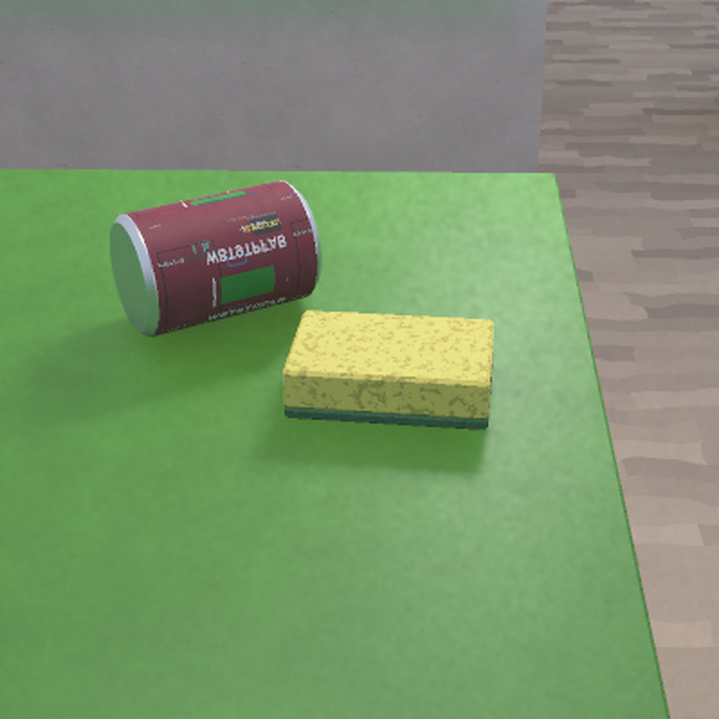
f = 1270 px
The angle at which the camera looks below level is 30°.
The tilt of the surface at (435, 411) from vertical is 2°.
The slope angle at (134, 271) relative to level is 89°.
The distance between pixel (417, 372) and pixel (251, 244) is 13.9 cm.
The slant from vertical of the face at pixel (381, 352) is 90°.
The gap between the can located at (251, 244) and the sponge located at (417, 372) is 3.7 cm.
